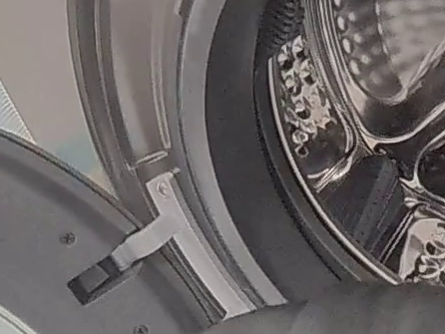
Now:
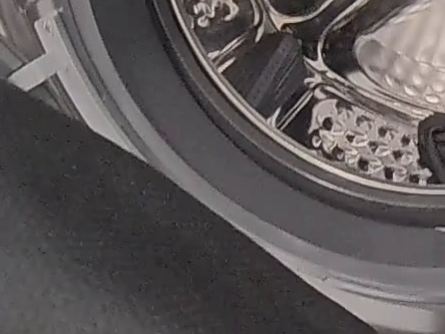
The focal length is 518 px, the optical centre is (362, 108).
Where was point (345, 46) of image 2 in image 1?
[443, 166]
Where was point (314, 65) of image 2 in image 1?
[411, 185]
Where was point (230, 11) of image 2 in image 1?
[323, 135]
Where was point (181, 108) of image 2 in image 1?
[305, 266]
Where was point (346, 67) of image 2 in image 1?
out of view
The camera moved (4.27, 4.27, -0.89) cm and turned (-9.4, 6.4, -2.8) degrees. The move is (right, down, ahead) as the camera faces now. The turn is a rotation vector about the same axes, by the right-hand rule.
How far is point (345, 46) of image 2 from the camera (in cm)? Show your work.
Same point in image 1: (443, 166)
Lens distortion: small
With the camera's turn undone = (443, 166) rotated by (9.4, -6.4, 2.8) degrees = (383, 83)
Disparity in x = 383 - 345 = 38 px
Pixels from centre = 383 - 362 = 21 px
Depth = (focal length * move right - pixels from centre * move ahead) / disparity = (518 * 4.27 - 21 * (-0.89)) / 38 = (2211.86 - (-18.69)) / 38 = 2230.55 / 38 = 58.7 cm
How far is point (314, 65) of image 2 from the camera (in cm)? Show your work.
Same point in image 1: (411, 185)
Lens distortion: small
With the camera's turn undone = (411, 185) rotated by (9.4, -6.4, 2.8) degrees = (351, 100)
Disparity in x = 351 - 314 = 37 px
Pixels from centre = 351 - 362 = -11 px
Depth = (focal length * move right - pixels from centre * move ahead) / disparity = (518 * 4.27 - (-11) * (-0.89)) / 37 = (2211.86 - 9.79) / 37 = 2202.07 / 37 = 59.5 cm
